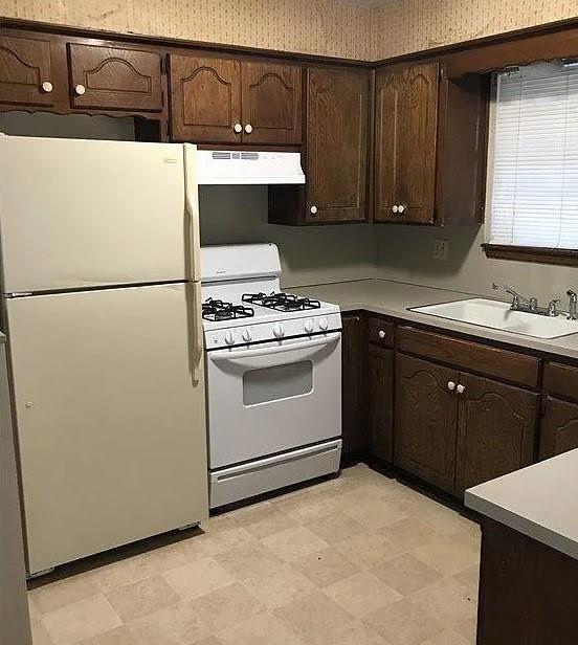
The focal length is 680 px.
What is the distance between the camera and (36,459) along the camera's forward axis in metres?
2.54

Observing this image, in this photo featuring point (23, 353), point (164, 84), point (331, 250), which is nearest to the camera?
point (23, 353)

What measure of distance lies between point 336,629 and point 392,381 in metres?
1.34

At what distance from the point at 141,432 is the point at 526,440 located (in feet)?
5.09

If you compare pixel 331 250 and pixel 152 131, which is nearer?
pixel 152 131

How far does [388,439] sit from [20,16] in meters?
2.53

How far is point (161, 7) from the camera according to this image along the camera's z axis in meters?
3.11

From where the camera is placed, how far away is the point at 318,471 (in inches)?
133

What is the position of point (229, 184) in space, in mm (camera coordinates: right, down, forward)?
(-297, -691, 3439)

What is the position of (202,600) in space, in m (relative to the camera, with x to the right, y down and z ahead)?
(-0.32, 1.02, 2.51)

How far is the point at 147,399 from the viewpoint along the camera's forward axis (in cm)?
275

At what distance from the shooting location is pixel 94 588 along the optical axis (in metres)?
2.60

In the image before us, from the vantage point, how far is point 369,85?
3635mm

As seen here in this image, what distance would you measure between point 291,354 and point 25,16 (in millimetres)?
1806

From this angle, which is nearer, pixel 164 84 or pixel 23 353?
pixel 23 353

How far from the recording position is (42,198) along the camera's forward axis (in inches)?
94.6

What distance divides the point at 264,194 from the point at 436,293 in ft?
3.55

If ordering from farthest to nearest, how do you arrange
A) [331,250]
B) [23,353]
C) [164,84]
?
[331,250] → [164,84] → [23,353]

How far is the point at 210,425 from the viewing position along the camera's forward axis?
3.00m

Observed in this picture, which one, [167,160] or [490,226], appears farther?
[490,226]

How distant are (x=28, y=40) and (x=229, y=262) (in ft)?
4.42

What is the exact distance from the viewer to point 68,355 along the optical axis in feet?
8.32

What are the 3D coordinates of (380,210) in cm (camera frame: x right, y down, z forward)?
(49, -60, 370)
